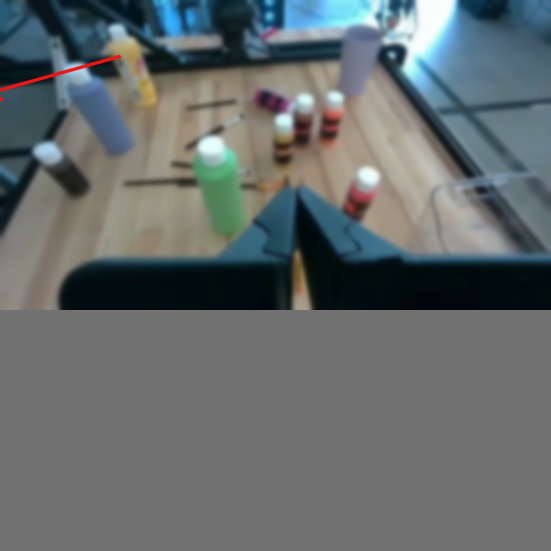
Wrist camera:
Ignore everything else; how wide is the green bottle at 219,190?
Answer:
0.045 meters
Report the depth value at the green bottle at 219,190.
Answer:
0.317 meters from the camera.
